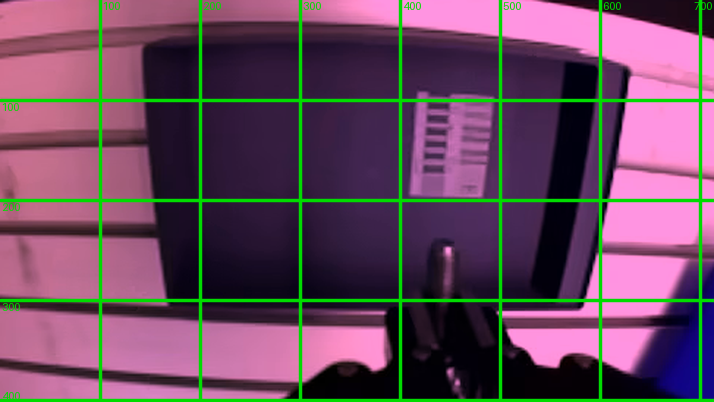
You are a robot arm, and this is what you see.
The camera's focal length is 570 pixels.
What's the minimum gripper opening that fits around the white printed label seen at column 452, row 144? ~0.036 m
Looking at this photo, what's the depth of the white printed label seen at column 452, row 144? ~0.254 m
